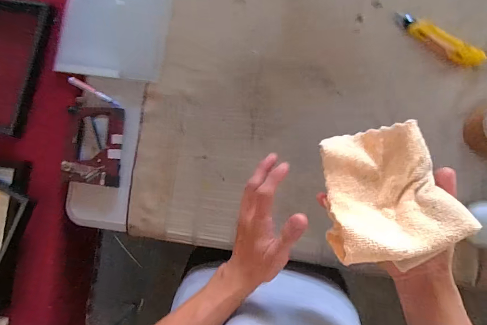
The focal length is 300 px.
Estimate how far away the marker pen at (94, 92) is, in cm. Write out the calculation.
Edge pixels: (68, 78), (121, 105)
Real size across the view ≈ 13.0 cm
Size in pixels = √((121 - 68)² + (105 - 78)²) = 59 px
Distance from the camera = focal length × real size / size in pixels = 300 × 13.0 / 59 = 66.1 cm
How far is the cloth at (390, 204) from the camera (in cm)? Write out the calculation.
Edge pixels: (328, 229), (480, 229)
Real size across the view ≈ 15.8 cm
Size in pixels = 480 - 328 = 152 px
Distance from the camera = focal length × real size / size in pixels = 300 × 15.8 / 152 = 31.2 cm
